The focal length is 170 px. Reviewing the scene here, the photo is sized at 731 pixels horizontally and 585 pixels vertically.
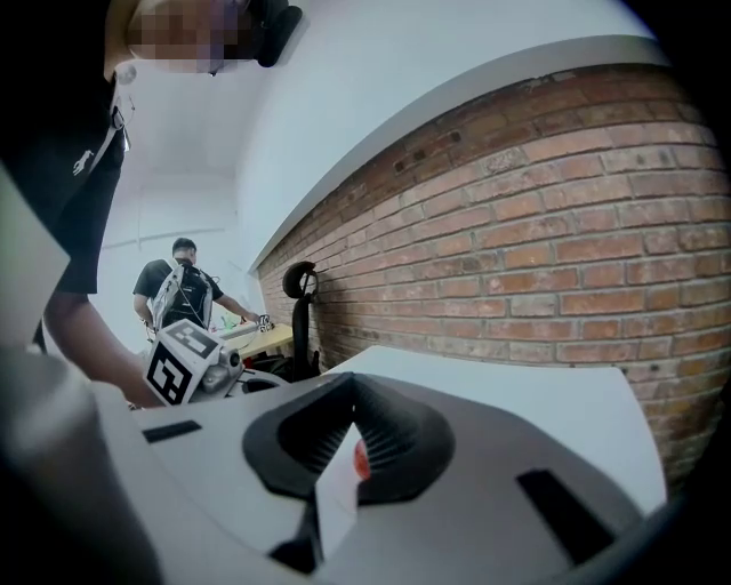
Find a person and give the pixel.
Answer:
(151,280)

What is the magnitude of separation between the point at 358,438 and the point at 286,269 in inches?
48.22

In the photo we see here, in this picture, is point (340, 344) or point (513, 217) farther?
point (340, 344)

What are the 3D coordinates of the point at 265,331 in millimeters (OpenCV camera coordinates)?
(-812, 336, 1277)

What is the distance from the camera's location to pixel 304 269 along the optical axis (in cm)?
71.7

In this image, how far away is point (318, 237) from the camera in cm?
85.6

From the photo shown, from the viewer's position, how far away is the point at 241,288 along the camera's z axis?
1.883m

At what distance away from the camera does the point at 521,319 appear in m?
0.322

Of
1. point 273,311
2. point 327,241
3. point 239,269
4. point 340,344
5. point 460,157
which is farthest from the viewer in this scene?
point 239,269

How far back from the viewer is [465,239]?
0.392m

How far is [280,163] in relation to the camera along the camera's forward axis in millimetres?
757

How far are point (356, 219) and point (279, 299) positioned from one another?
1.209m

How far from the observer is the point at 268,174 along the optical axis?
0.889m

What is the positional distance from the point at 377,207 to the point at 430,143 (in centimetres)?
26.2

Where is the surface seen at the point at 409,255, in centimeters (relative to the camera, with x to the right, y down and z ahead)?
(13.7, -10.9, 51.7)

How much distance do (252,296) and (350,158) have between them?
205.4 cm

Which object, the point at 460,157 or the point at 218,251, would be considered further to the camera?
the point at 218,251

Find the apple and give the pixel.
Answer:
(361,459)

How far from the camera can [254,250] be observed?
138.0cm
